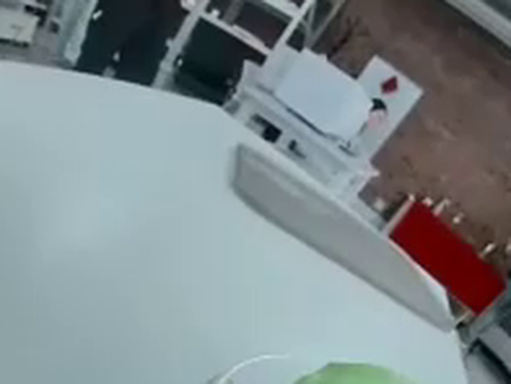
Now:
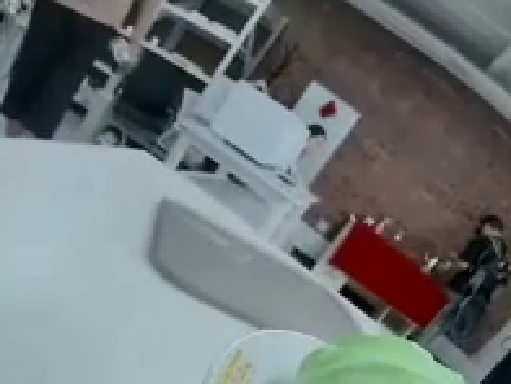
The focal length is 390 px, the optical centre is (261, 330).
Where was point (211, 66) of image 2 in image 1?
[272, 38]
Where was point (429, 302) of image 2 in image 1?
[485, 289]
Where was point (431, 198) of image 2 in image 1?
[493, 181]
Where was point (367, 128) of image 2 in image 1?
[429, 105]
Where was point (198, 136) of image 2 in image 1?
[261, 103]
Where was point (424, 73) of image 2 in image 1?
[489, 53]
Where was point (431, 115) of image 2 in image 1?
[496, 96]
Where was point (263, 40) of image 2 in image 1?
[324, 14]
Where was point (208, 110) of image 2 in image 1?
[271, 79]
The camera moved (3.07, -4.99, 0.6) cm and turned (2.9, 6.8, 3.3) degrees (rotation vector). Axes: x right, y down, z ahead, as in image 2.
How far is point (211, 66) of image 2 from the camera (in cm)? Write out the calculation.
Same point in image 1: (272, 38)
Lens distortion: too large to triangulate
Depth by eye ≈ 364.5 cm
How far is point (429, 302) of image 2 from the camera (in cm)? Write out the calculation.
Same point in image 1: (485, 289)
Lens distortion: too large to triangulate
Depth by eye ≈ 355.3 cm
